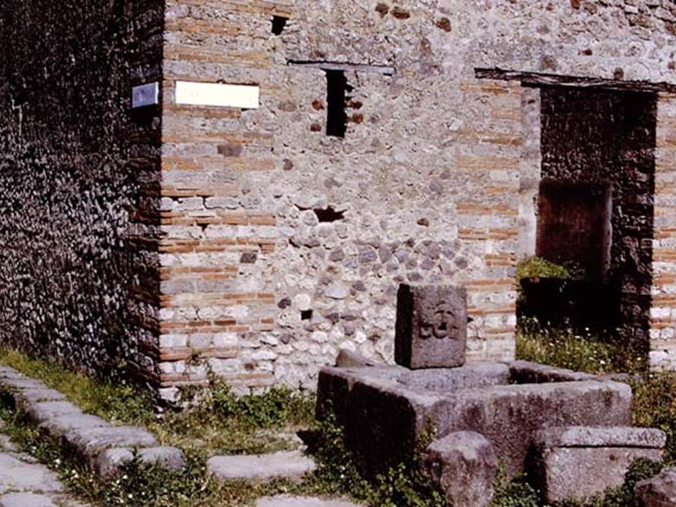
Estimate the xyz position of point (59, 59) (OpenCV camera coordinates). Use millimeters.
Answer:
(-2715, -1897, 9813)

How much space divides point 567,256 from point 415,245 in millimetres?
9770

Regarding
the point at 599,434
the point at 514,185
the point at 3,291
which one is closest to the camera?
the point at 599,434

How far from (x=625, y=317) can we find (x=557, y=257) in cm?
792

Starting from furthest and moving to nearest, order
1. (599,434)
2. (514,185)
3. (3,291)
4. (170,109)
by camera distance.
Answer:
(3,291) → (514,185) → (170,109) → (599,434)

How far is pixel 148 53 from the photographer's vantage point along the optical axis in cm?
777

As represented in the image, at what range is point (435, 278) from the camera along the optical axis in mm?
8648

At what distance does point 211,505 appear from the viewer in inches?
222

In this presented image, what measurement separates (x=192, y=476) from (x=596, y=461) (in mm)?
2358

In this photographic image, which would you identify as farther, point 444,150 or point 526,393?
point 444,150

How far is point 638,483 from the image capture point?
5.62 m

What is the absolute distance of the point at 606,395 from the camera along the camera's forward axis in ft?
20.6

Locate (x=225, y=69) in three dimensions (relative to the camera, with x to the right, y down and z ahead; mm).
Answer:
(-858, -1400, 7661)

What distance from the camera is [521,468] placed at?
6.02 metres

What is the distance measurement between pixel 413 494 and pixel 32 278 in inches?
242

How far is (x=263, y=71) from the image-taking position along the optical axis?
7.87m

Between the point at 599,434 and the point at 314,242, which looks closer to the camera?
the point at 599,434

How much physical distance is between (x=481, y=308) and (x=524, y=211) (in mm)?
9731

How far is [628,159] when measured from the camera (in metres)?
10.1

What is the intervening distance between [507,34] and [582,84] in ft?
3.27

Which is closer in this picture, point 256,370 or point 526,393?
point 526,393

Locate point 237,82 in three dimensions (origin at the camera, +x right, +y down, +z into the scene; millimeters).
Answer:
(-773, -1308, 7716)

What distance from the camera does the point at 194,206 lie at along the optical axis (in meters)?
7.60
